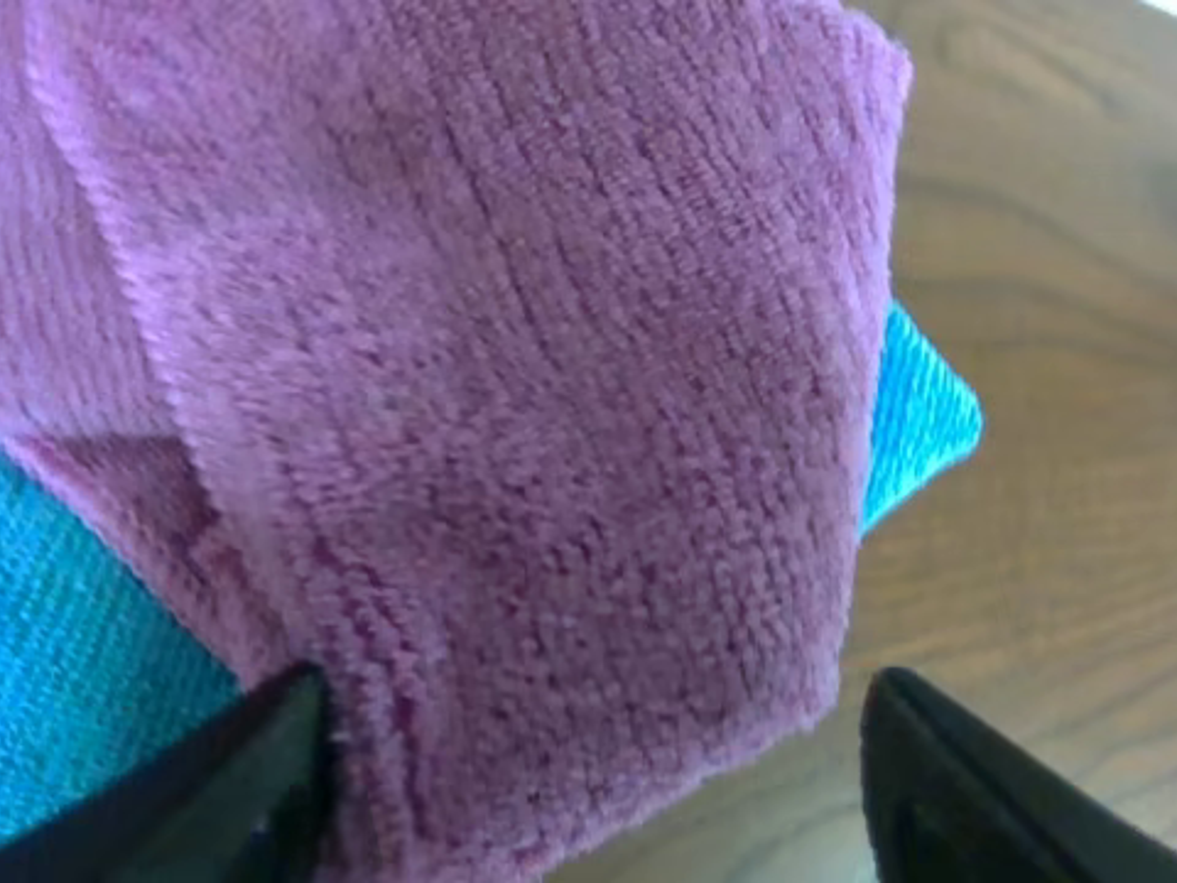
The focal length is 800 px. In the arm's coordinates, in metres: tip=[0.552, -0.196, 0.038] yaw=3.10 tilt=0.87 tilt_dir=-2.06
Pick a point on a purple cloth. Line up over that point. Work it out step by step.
Purple cloth: at (388, 280)
Where the gripper would land: (594, 729)
Error right in the picture ≈ -0.030 m
Error up in the picture ≈ 0.051 m
Picture right, in the arm's axes = (cos(yaw), sin(yaw)) = (cos(3.10), sin(3.10)) = (-0.999, 0.042)
Picture up, in the arm's axes = (-sin(yaw), cos(yaw)) = (-0.042, -0.999)
Move = error right × picture right + error up × picture up = -0.030 × (-0.999, 0.042) + 0.051 × (-0.042, -0.999) = (0.028, -0.052) m
Target = tip + move = (0.552, -0.196) + (0.028, -0.052) = (0.580, -0.248) m
Length of the move = √(0.028² + (-0.052)²) = 0.059 m
Already lined up (within 0.02 m)? 0.059 ≥ 0.02, so no
